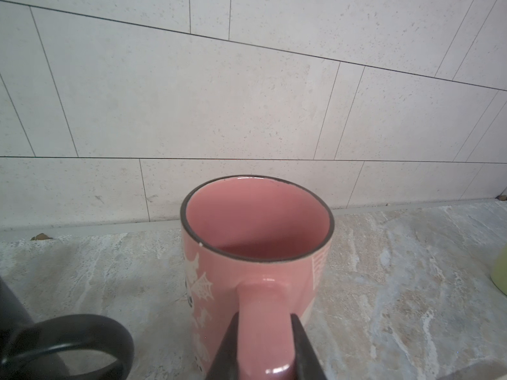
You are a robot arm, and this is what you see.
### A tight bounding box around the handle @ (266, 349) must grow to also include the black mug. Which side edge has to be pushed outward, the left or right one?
left

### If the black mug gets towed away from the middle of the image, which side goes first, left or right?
left

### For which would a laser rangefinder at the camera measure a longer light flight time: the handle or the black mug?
the black mug

